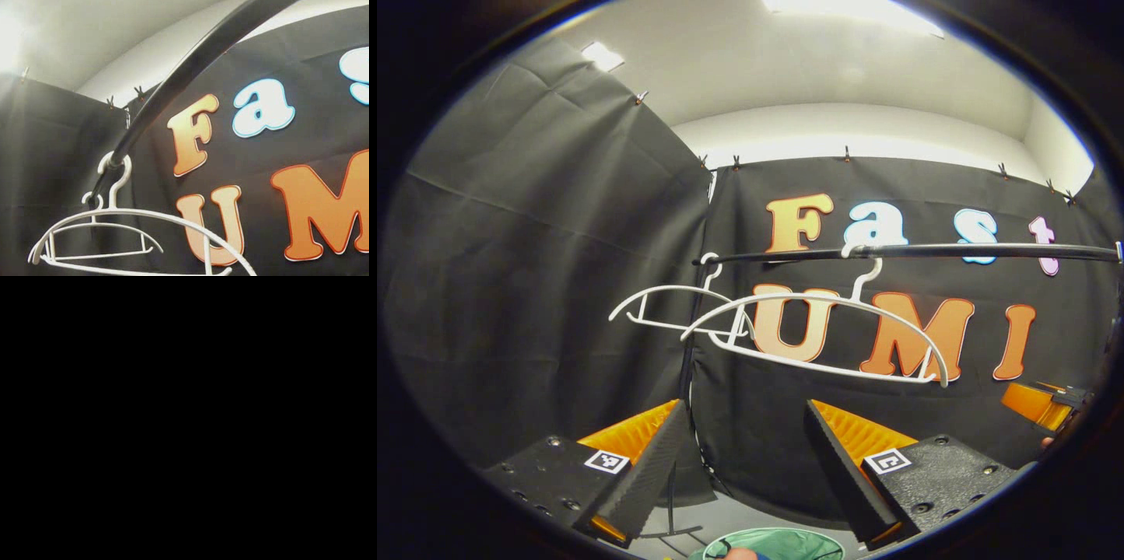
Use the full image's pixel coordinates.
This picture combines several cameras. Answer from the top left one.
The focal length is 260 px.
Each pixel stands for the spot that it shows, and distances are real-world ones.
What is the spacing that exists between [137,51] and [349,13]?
6.500 ft

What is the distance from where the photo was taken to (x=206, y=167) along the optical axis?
97.1 cm

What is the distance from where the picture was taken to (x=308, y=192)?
25.43 inches

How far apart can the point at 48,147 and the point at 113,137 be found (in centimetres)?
37.9

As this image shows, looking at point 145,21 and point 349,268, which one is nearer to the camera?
point 349,268

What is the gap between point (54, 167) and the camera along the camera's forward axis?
96.4 cm

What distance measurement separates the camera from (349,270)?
47.8 centimetres

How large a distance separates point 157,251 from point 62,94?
3.292 ft

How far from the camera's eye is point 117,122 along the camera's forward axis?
4.436ft

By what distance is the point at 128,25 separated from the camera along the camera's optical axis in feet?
7.060

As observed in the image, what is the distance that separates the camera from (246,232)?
768 millimetres

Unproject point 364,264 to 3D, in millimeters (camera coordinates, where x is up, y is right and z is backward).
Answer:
(-377, 478, -454)

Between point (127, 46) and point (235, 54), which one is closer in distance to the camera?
point (235, 54)

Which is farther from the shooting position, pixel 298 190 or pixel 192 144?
pixel 192 144

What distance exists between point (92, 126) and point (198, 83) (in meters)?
0.567

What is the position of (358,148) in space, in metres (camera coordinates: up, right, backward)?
(-0.011, 0.476, -0.570)

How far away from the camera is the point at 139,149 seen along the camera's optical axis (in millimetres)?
1331
